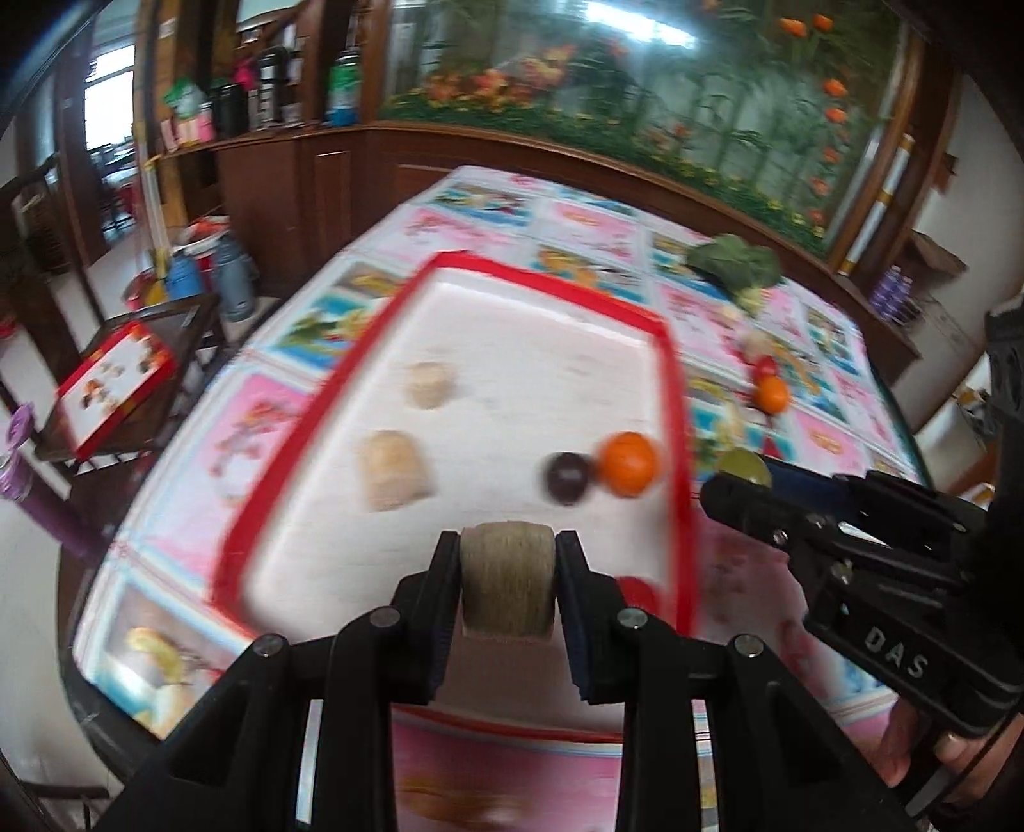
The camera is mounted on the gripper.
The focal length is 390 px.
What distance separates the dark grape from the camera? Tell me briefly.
About 19 cm.
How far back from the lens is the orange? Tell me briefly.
It's 19 cm away.
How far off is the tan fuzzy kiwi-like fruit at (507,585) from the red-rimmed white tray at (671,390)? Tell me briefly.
~20 cm
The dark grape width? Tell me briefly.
Close to 3 cm.
